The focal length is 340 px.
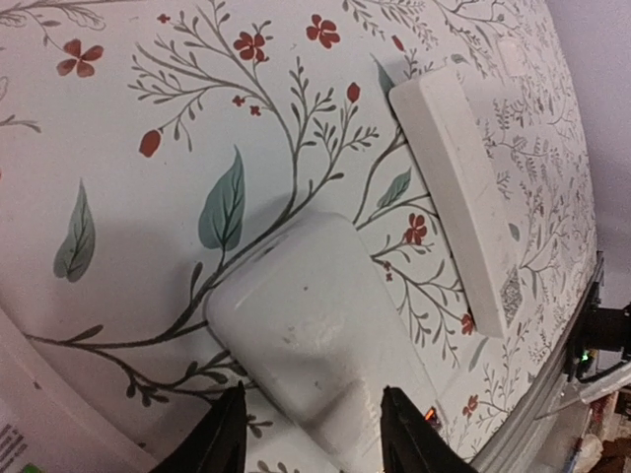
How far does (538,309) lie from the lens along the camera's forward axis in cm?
24.8

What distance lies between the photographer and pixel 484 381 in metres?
0.191

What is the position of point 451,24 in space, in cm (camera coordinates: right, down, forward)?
(9.1, -13.8, 18.0)

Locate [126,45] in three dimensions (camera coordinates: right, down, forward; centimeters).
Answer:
(-5.7, -5.7, 8.1)

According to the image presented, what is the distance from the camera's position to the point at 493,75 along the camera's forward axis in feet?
0.687

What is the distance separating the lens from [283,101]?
11.2cm

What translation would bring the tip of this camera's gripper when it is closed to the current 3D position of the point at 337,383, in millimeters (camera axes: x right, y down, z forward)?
(8, -3, 6)

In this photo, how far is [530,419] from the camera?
0.257 m

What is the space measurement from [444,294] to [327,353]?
8.8cm

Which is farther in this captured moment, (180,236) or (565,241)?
(565,241)

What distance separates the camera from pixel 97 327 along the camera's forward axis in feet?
0.255

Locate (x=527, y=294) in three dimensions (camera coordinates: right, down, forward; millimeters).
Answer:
(173, 50, 230)

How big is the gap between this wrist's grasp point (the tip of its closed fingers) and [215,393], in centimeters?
3.1

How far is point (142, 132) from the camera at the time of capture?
86mm

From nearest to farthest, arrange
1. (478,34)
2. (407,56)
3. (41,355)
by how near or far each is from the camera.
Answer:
(41,355)
(407,56)
(478,34)

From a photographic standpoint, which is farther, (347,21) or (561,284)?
(561,284)

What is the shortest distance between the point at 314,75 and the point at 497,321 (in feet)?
0.504

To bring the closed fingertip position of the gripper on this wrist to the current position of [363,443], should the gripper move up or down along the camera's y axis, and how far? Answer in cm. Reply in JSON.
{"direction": "down", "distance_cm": 2.6}

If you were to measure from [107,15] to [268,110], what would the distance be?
0.065 meters

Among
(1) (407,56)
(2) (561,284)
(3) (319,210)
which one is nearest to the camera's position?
(3) (319,210)

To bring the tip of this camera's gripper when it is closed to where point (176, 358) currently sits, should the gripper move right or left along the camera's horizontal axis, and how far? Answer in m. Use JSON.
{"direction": "left", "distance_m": 0.041}

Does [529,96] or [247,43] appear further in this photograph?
[529,96]

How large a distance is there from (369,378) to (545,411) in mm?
342

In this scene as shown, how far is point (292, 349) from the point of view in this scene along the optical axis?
92mm

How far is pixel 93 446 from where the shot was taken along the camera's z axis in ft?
0.237

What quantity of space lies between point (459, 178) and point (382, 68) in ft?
0.201

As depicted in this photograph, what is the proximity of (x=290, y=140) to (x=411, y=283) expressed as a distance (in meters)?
0.083
